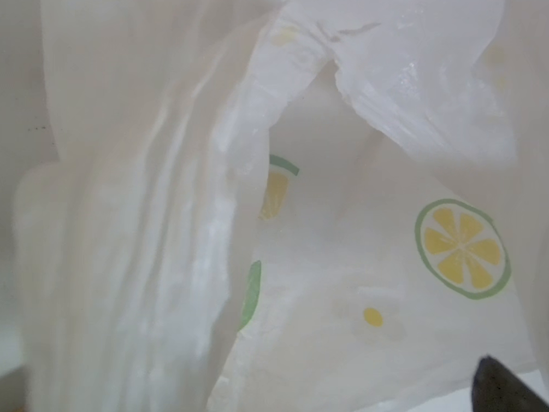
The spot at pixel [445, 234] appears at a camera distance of 244 mm.
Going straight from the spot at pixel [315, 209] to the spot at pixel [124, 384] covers 212 mm.
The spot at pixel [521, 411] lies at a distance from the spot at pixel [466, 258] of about 179 mm.
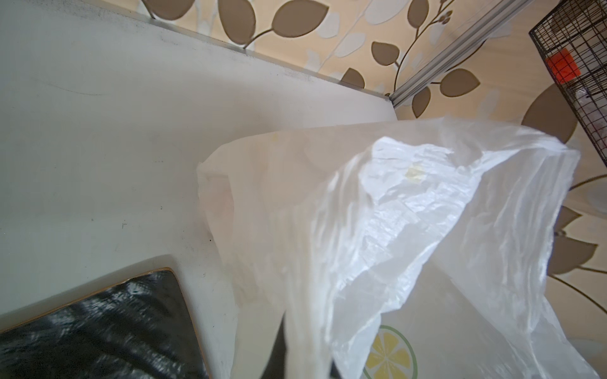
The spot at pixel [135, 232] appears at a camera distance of 251 mm.
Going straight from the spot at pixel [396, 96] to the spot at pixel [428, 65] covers 117 mm.
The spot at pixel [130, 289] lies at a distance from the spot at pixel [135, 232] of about 62 mm.
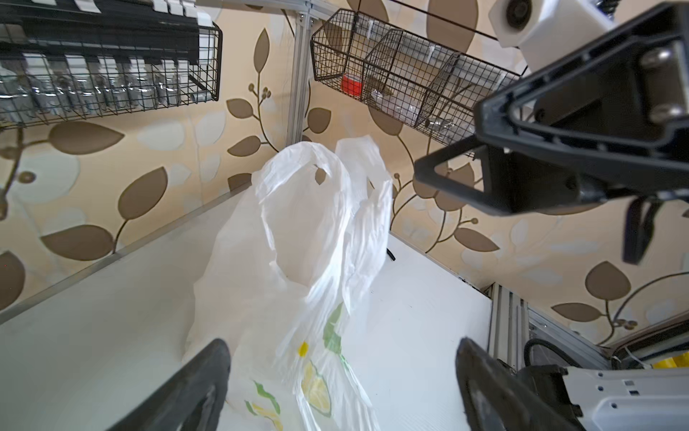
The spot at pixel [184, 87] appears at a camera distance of 291 mm.
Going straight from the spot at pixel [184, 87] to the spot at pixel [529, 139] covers 351 mm.
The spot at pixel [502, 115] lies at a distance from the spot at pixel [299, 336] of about 166 mm.
